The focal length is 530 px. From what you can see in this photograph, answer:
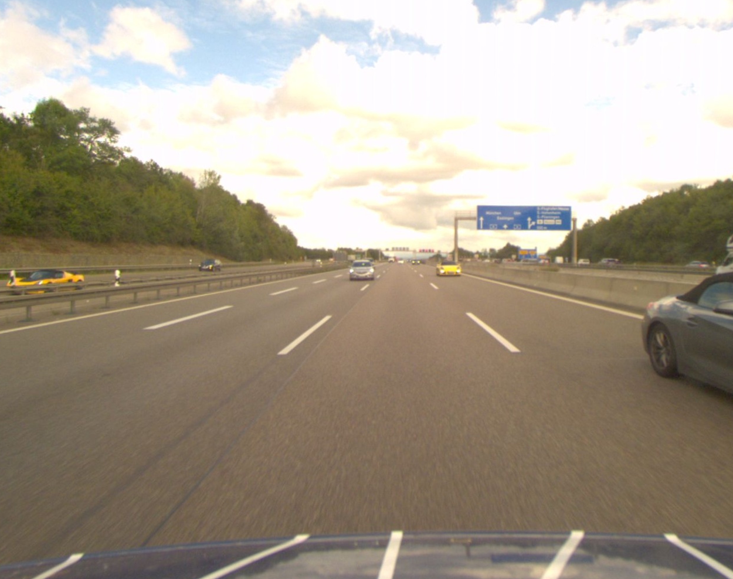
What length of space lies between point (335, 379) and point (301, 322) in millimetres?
6980

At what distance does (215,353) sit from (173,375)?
1.84m

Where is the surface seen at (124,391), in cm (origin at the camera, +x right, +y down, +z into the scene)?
(-314, 132, 724)

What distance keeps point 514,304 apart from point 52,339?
14.0 meters

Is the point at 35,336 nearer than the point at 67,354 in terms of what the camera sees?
No

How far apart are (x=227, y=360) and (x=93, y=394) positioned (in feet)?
7.85

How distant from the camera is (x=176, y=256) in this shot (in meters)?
67.5

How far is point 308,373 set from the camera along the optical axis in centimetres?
791

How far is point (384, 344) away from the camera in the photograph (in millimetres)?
10912

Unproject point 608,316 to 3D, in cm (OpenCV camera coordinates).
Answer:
(367, 40, 788)

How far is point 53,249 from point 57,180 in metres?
8.14

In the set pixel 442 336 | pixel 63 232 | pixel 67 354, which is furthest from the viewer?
pixel 63 232

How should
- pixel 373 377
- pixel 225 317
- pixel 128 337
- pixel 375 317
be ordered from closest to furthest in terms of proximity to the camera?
pixel 373 377, pixel 128 337, pixel 375 317, pixel 225 317

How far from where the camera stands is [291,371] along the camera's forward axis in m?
8.11

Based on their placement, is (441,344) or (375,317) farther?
(375,317)

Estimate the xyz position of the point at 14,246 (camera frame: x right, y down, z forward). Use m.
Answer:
(-26.00, -3.28, 41.21)

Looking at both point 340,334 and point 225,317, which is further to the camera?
point 225,317

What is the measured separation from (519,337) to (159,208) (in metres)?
66.4

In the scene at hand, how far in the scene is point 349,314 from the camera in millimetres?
15918

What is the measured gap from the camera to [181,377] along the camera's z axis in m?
8.00

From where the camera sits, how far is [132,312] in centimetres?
1840

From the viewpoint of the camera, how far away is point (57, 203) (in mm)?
47923

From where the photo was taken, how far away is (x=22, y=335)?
43.5 feet
